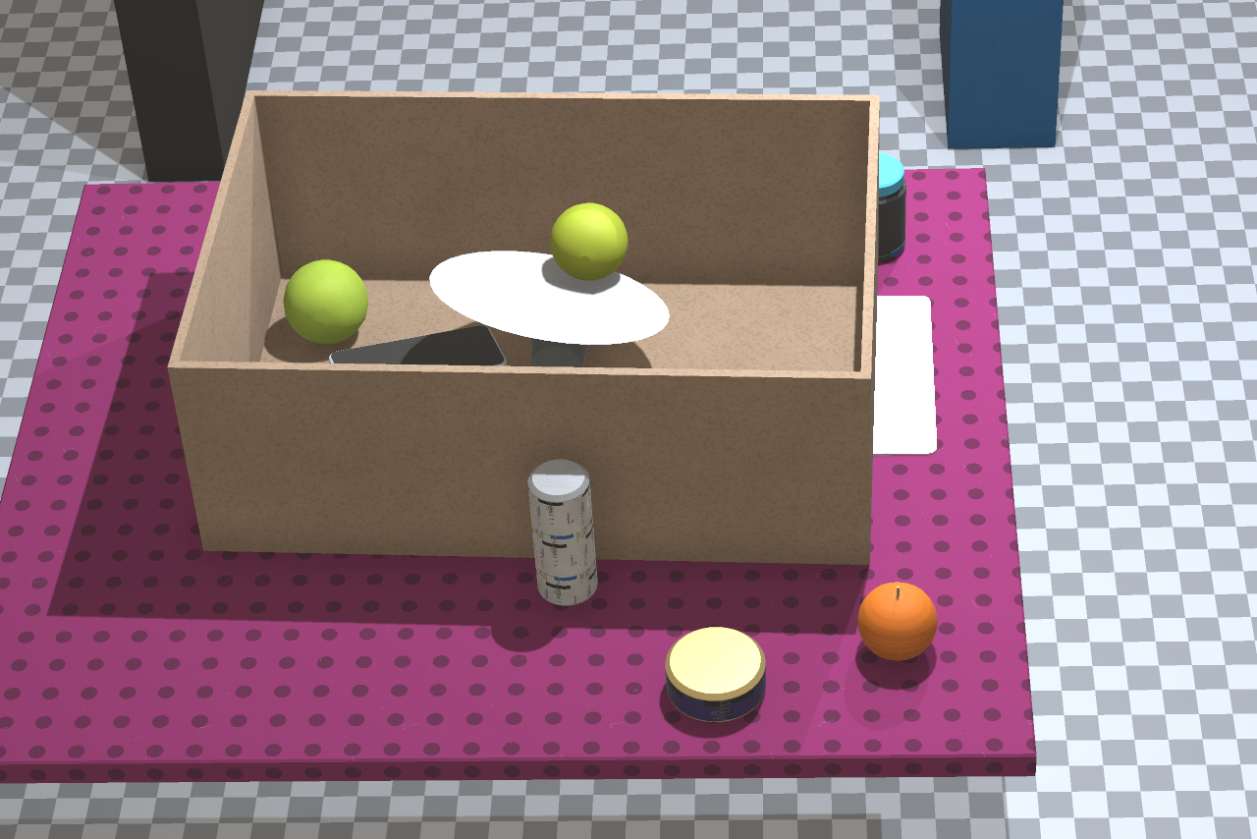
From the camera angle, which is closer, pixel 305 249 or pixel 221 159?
pixel 305 249

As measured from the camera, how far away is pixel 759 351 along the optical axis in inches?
115.51

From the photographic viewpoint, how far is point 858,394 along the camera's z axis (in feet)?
8.474

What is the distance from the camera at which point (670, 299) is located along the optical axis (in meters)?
2.998

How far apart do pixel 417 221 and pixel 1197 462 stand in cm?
118.3

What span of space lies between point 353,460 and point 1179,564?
1.287 meters

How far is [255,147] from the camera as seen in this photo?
2922mm

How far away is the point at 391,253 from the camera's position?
303.0 centimetres

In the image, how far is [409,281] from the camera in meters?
3.037

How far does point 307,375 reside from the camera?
103.06 inches

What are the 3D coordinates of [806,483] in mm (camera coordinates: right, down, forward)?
(154, 56, 2657)

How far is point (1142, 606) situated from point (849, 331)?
2.550 feet

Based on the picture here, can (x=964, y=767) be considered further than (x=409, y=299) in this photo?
No

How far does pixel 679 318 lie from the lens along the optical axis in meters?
2.975

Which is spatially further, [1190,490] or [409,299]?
[1190,490]

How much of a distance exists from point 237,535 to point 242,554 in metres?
0.020

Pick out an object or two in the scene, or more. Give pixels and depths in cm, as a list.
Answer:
- plate (547, 299): 286.8 cm

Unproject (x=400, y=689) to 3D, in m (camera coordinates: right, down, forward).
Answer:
(-0.196, 0.231, 2.633)
